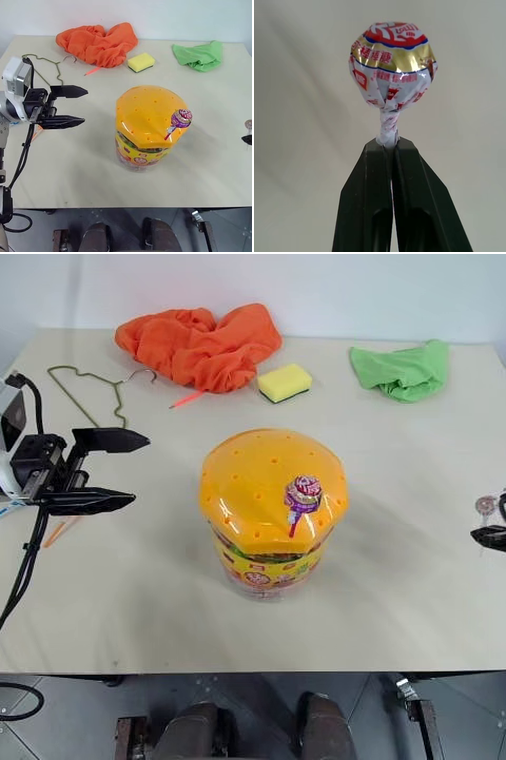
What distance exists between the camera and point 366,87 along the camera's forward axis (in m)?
0.076

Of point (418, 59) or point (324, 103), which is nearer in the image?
point (418, 59)

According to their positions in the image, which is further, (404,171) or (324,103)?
(324,103)

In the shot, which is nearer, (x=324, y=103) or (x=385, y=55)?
(x=385, y=55)

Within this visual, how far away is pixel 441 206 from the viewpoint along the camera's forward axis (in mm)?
62

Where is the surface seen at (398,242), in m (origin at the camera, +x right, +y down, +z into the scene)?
(0.006, 0.039, 0.070)

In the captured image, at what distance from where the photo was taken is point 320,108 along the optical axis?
154mm

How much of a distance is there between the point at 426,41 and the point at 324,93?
97mm

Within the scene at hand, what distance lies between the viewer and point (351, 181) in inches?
2.70

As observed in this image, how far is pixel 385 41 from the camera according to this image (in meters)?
0.074

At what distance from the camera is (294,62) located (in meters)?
0.156

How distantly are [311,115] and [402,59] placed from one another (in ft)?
0.330

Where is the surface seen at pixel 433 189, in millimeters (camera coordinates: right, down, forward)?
(17, 20, 66)

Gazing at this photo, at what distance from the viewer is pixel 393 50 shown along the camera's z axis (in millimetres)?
73

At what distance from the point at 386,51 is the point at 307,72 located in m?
0.103

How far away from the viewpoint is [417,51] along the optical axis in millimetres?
75

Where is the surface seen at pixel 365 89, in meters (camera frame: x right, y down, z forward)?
(-0.006, -0.013, 0.077)

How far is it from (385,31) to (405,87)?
0.022 metres

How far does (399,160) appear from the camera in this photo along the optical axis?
0.250ft

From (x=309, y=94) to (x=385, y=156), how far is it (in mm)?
100
